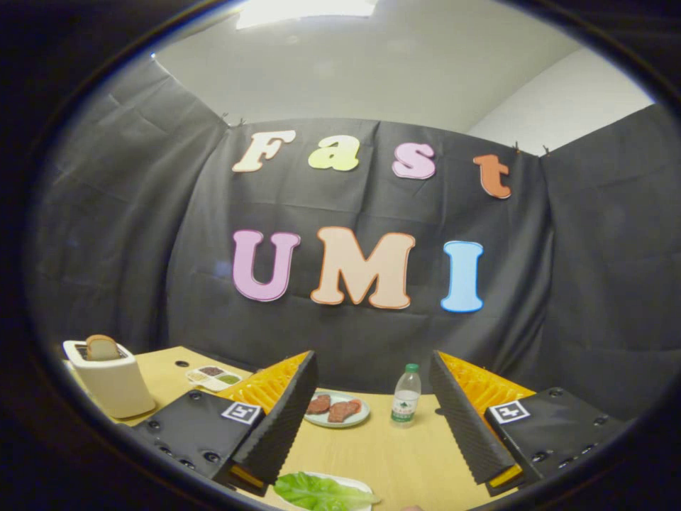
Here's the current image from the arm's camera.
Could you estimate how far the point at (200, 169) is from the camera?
Around 42.0 in
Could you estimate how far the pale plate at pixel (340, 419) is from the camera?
Around 17.9 in
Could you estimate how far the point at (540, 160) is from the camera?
Around 31.5 in
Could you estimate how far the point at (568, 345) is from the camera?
Around 18.8 in
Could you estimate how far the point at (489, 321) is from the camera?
Around 27.5 in
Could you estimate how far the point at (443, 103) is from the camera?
Around 59.9 in
